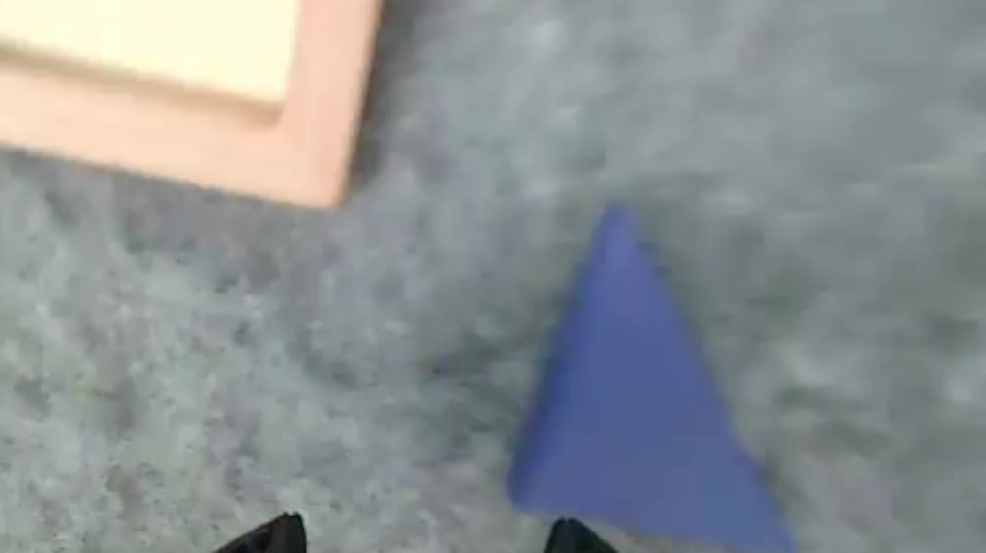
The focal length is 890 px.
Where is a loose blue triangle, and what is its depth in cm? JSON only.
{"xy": [633, 395], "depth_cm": 13.9}
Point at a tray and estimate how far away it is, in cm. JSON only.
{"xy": [315, 129], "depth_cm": 12.3}
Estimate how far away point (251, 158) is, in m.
0.12
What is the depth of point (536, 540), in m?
0.16
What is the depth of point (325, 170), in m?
0.13
